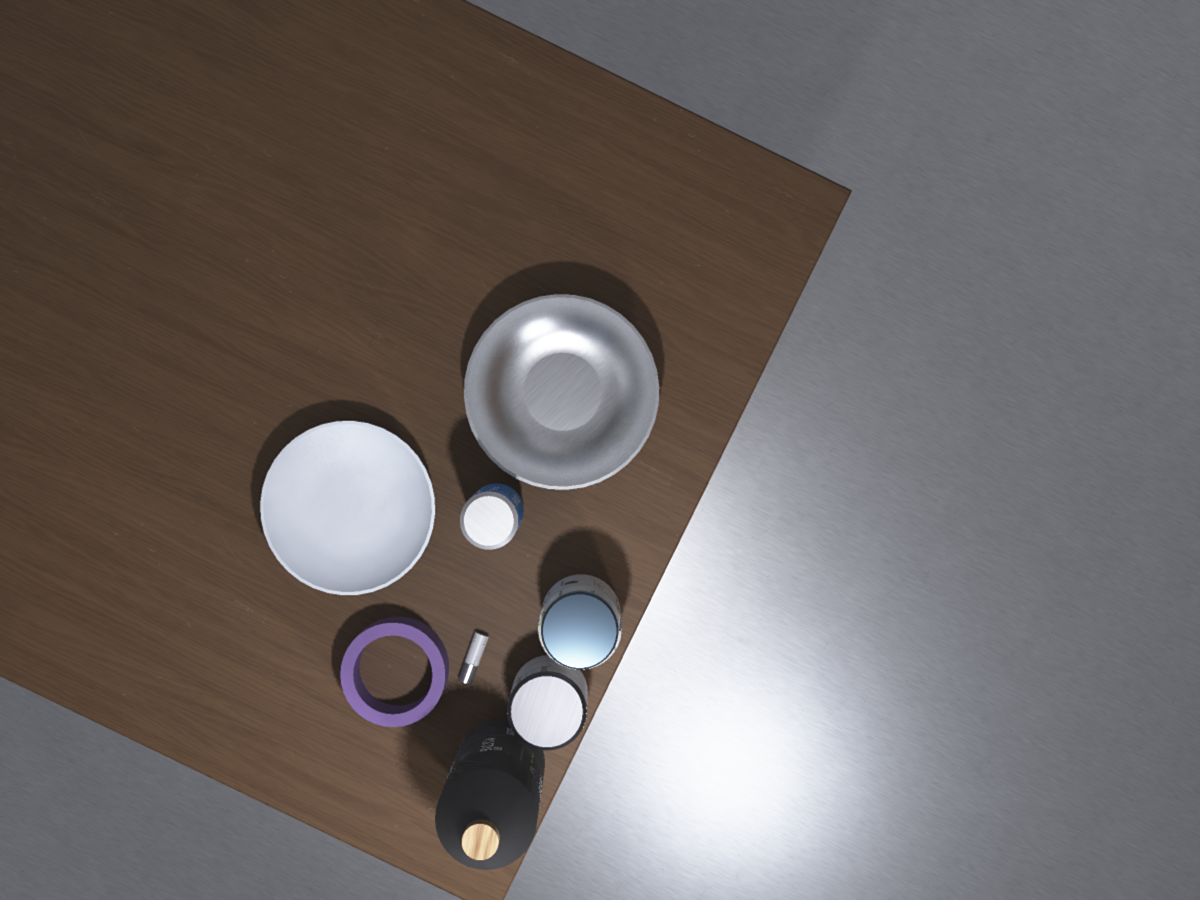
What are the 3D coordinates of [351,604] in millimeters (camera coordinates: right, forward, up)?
(-244, 1841, -152)

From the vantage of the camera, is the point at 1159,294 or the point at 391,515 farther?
the point at 1159,294

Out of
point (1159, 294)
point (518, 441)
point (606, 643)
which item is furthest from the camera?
point (1159, 294)

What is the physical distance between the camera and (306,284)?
1.829 metres

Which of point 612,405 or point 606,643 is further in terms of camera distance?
point 612,405

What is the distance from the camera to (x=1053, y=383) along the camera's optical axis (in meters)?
2.676

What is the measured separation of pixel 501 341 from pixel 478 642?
29.4 cm

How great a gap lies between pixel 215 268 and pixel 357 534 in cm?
29.4

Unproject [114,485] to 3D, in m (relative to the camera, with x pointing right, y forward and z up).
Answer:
(-0.475, 1.837, -0.035)

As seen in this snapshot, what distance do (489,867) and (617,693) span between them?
1.091 meters

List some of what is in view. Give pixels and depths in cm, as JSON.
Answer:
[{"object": "battery", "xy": [473, 658], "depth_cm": 182.9}, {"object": "bowl", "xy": [347, 508], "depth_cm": 183.3}]

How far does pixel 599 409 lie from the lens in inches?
72.02

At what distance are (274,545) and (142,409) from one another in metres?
0.190

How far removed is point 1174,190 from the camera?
2665 millimetres

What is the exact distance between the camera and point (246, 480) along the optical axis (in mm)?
1836

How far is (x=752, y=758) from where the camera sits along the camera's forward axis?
2.698 meters

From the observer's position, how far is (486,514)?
1703mm

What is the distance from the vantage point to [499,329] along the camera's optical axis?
5.896 ft
